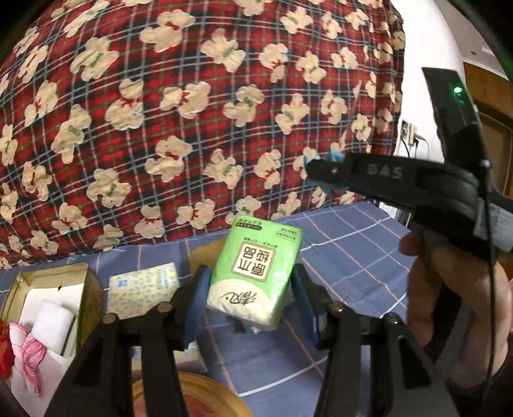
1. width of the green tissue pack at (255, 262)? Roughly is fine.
2 inches
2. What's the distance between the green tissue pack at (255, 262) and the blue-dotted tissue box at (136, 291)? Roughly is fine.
6 inches
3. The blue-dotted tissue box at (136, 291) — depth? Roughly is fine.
7 inches
